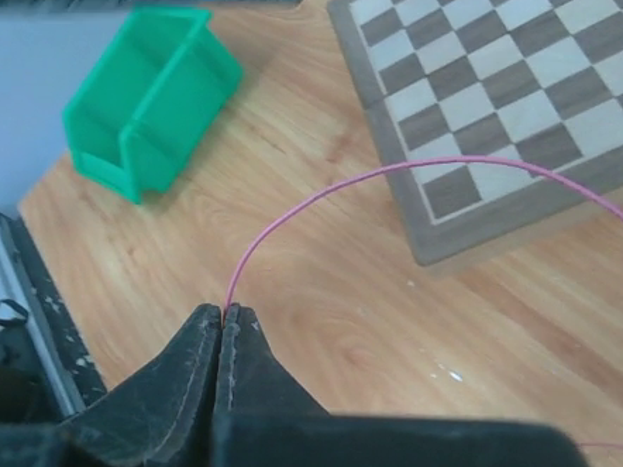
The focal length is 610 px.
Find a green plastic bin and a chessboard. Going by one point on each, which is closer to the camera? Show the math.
Green plastic bin: pixel (158, 86), depth: about 53.1 cm
Chessboard: pixel (585, 44), depth: about 38.4 cm
Compare the depths: 38.4 < 53.1
Closer to the camera: chessboard
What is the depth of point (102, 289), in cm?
57.7
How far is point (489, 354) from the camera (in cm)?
35.9
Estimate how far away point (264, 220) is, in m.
0.503
